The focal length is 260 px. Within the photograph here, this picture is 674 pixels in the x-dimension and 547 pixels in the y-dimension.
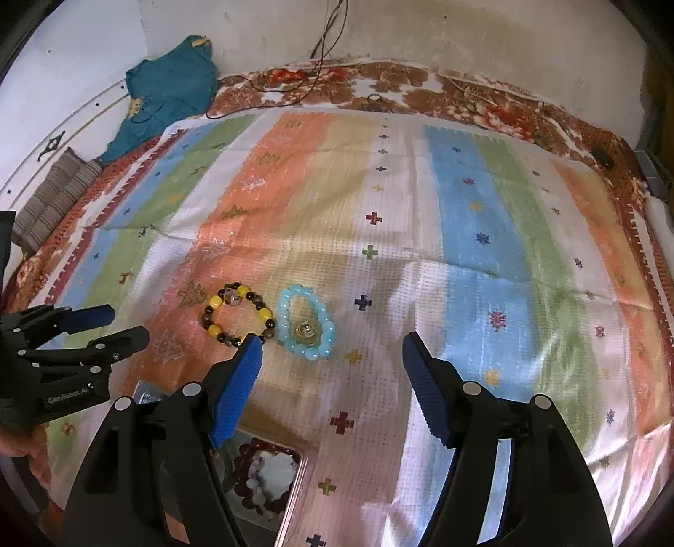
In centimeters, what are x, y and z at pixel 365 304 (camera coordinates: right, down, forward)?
(2.7, 2.8, 24.5)

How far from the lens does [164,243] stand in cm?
30.3

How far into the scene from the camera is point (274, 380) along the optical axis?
211 millimetres

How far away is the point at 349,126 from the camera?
46.0 centimetres

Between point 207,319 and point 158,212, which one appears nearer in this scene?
point 207,319

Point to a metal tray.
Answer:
[294,475]

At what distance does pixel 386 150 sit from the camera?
39.9cm

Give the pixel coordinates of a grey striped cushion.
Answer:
(50,197)

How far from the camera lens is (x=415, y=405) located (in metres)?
0.187

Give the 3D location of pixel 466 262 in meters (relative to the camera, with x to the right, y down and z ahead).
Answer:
(0.146, -0.015, 0.266)

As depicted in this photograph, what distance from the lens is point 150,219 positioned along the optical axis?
1.106 ft

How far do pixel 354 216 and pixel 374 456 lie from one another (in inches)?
10.04

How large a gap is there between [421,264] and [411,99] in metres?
0.534

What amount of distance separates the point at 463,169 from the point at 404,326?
0.994 feet

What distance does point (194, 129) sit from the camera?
543mm

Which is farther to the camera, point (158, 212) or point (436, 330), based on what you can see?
point (158, 212)

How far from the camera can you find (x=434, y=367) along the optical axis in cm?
8.4

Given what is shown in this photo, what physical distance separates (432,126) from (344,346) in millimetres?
498

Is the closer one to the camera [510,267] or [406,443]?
[406,443]
